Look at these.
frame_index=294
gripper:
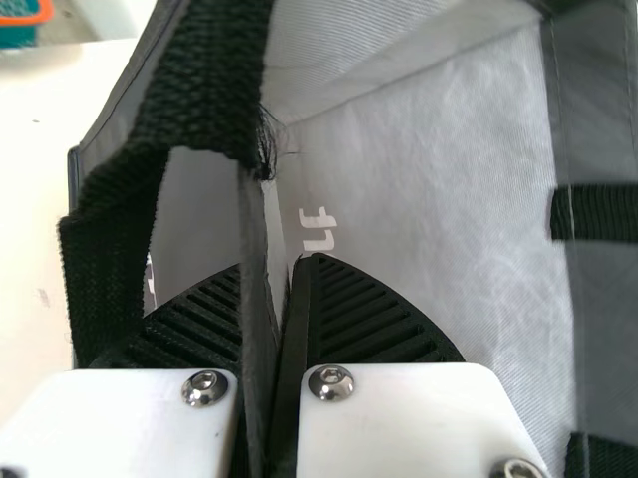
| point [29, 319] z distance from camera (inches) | 17 |
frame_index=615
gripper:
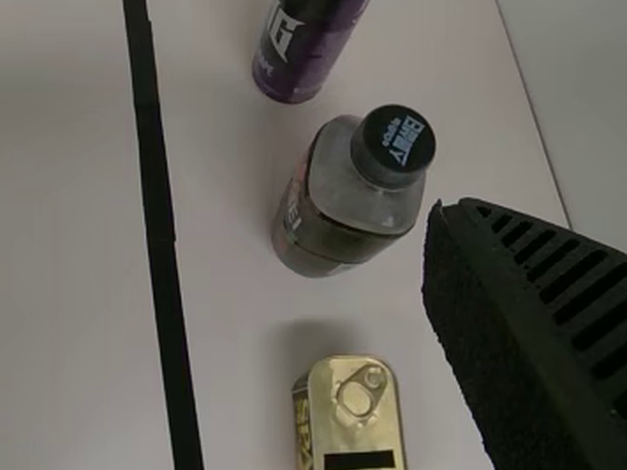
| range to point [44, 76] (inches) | 19 |
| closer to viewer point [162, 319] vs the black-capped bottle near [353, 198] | black-capped bottle near [353, 198] |
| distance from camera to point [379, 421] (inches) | 17 |
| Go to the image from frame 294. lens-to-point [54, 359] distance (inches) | 17 |
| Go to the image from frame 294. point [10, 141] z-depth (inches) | 20 |
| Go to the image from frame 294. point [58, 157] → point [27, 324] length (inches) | 9 |
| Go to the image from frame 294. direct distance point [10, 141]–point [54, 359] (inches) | 12 |
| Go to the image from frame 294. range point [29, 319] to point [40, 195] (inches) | 6 |
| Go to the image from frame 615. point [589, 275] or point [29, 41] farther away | point [29, 41] |
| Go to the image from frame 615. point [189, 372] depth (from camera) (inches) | 18 |
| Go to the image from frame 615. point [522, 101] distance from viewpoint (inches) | 23 |
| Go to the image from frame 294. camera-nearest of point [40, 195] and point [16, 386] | point [16, 386] |
